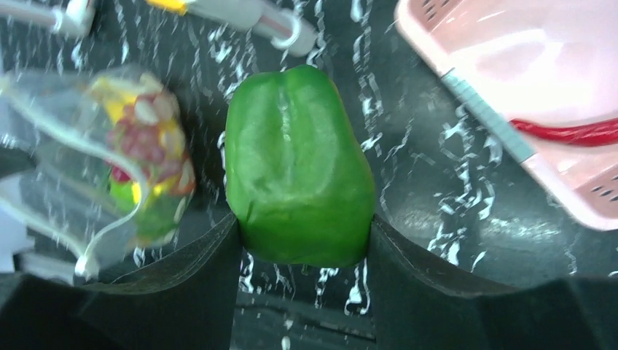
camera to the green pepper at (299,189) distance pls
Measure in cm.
Depth: 12.3 centimetres.
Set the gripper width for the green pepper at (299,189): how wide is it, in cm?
Around 6.0 centimetres, I'd say.
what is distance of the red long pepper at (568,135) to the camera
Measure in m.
Around 0.249 metres.
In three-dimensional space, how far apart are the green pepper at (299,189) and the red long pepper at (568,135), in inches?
It's about 9.8 inches.
